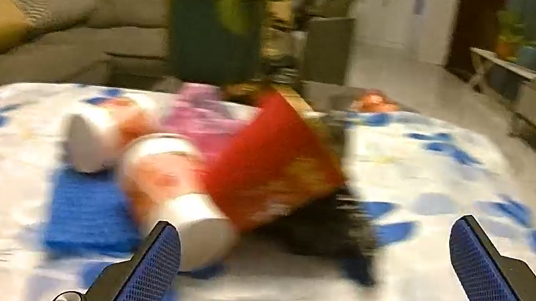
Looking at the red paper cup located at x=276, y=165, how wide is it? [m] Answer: Side to side, the width of the red paper cup located at x=276, y=165 is about 0.084 metres.
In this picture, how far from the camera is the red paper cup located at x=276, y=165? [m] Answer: Relative to the camera, the red paper cup located at x=276, y=165 sits at a depth of 0.230 metres.
